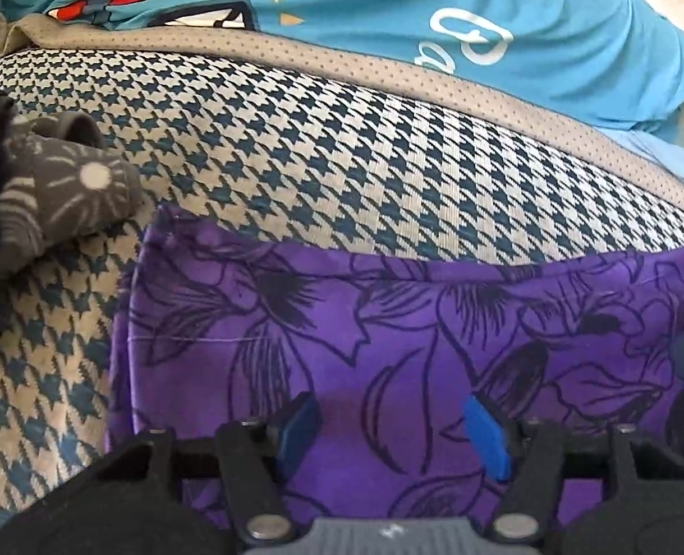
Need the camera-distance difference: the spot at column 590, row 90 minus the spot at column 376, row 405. 15.6 cm.
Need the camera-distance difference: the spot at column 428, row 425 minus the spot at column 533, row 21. -12.8 cm.
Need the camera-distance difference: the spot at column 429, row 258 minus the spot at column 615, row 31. -4.9 cm.
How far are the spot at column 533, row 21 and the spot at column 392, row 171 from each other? 21.1 cm.
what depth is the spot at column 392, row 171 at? 26.5 cm.
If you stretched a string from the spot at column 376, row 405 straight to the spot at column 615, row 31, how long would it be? 39.3 cm.
